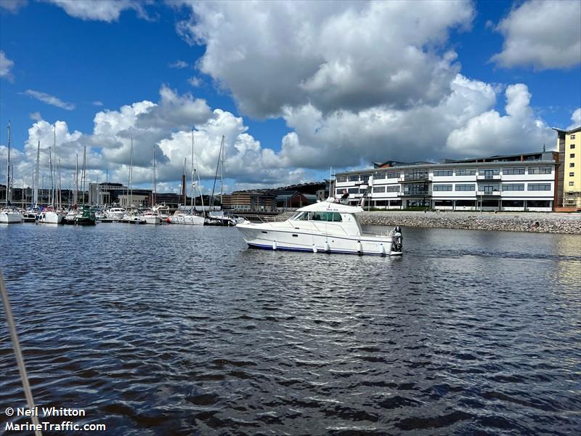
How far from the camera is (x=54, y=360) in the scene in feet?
28.9

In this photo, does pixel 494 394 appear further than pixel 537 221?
No

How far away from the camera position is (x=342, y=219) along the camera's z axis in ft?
108

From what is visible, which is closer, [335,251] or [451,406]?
[451,406]

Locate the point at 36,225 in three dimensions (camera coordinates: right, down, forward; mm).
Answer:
(-50464, 1516, 73375)

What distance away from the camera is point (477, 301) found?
16.2 metres

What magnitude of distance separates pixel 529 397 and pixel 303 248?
1009 inches

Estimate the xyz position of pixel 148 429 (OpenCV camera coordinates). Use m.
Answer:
(-2.41, 3.59, 6.27)

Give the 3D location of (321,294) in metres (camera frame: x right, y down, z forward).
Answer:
(1.41, 3.51, 16.89)

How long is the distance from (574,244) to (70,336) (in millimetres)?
57592

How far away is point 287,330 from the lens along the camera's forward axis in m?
11.5

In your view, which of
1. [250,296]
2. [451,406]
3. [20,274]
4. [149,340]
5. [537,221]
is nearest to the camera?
[451,406]

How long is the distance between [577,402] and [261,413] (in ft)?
21.2

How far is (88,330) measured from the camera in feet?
36.2

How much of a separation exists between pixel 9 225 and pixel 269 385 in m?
84.4

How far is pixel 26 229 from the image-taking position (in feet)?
194

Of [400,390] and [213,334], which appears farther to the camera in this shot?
[213,334]

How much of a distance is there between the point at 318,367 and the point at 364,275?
47.0ft

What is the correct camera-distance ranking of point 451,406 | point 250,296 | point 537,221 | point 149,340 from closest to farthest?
point 451,406, point 149,340, point 250,296, point 537,221

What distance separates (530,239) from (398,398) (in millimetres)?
59311

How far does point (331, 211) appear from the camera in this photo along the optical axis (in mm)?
32594

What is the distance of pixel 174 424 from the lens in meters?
6.42

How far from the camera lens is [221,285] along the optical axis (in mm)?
18375
